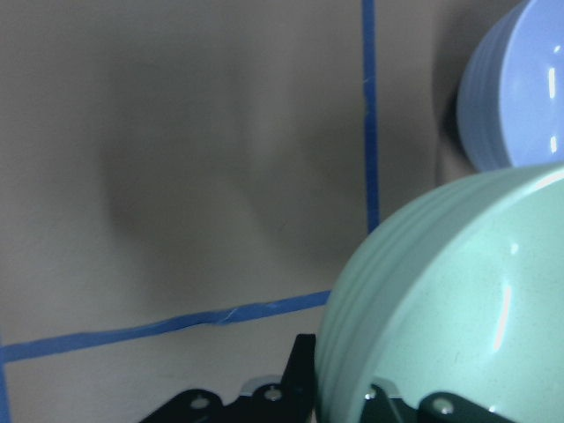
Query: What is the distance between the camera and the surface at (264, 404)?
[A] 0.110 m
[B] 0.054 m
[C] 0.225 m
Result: [A] 0.110 m
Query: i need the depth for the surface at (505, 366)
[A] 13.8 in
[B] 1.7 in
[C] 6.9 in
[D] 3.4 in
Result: [C] 6.9 in
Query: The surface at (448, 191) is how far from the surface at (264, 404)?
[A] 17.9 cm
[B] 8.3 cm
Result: [B] 8.3 cm
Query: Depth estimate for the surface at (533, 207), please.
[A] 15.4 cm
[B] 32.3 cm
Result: [A] 15.4 cm
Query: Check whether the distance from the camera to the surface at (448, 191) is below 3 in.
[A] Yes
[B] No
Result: [B] No
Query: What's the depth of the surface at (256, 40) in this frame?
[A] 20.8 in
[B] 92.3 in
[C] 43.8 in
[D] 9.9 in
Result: [D] 9.9 in
